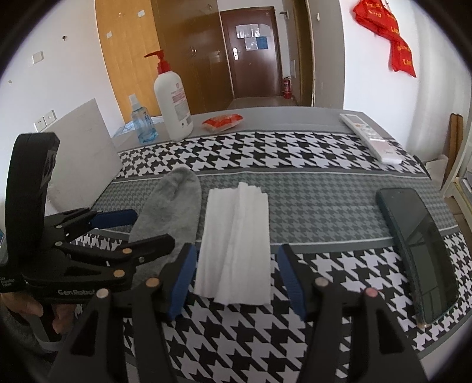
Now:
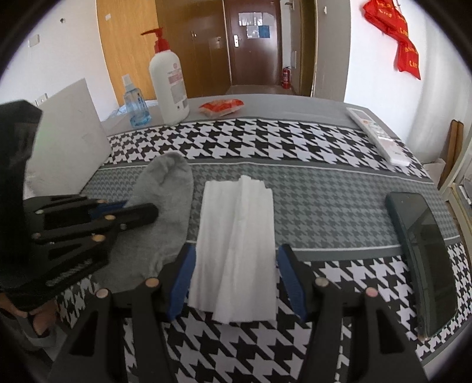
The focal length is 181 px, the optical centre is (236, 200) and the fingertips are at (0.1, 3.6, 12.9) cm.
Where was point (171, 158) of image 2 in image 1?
[179, 170]
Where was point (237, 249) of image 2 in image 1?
[236, 244]
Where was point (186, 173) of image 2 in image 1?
[195, 183]
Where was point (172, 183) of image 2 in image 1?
[182, 194]
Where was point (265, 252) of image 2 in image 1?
[260, 246]
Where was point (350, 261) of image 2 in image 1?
[340, 253]
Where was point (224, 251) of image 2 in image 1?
[225, 246]
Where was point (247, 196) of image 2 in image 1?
[244, 200]
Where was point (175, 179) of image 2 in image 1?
[185, 190]
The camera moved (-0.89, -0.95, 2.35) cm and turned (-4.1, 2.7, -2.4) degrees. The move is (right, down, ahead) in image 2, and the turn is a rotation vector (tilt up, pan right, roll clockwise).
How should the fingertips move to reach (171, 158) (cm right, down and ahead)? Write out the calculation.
Same point in image 1: (179, 170)
Lens distortion: small
Corrected for the turn = (179, 170) rotated by (4.1, -2.7, 2.4) degrees = (170, 153)
Shift in y = 153 - 158 = -5 px, too small to triangulate
Depth: about 18.3 cm
Right of the camera: about -6.9 cm
Down from the camera: about -4.6 cm
Offset = (right, down, depth) - fingertips = (-6.9, -4.6, 18.3) - (0.1, 3.6, 12.9) = (-7.0, -8.2, 5.4) cm
Between the fingers? no
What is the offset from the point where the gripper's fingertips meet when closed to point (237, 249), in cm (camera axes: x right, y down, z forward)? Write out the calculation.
Same point in image 1: (236, 244)
Lens distortion: small
Corrected for the turn = (236, 244) rotated by (4.1, -2.7, 2.4) degrees = (226, 230)
Shift in y = 230 - 249 = -19 px
Pixels from centre = 230 - 200 = 30 px
Depth = (focal length * move down - pixels from centre * move ahead) / shift = (181 * (-0.95) - 30 * 2.35) / (-19) = (-171.95 - 70.5) / (-19) = -242.45 / (-19) = 12.8 cm
Right of the camera = (x - centre x) * depth / focal length = (237 - 236) * 12.8 / 181 = 0.1 cm
Down from the camera = (y - centre y) * depth / focal length = (249 - 200) * 12.8 / 181 = 3.5 cm
Offset = (right, down, depth) - fingertips = (0.1, 3.5, 12.8) - (0.1, 3.6, 12.9) = (0.0, -0.1, -0.1) cm
Between the fingers? yes
